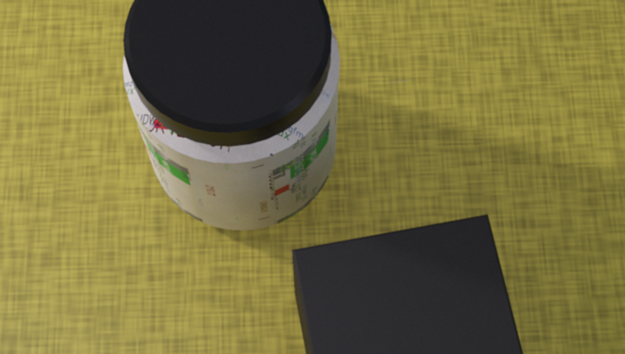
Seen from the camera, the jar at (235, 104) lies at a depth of 35.4 centimetres.
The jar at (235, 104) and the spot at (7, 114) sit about 13.8 centimetres from each other.
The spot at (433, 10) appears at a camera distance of 47.0 centimetres.
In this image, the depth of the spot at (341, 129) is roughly 45.3 centimetres.
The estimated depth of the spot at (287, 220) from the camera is 44.0 centimetres.
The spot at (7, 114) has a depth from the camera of 45.5 centimetres.
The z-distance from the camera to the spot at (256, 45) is 36.0 centimetres.
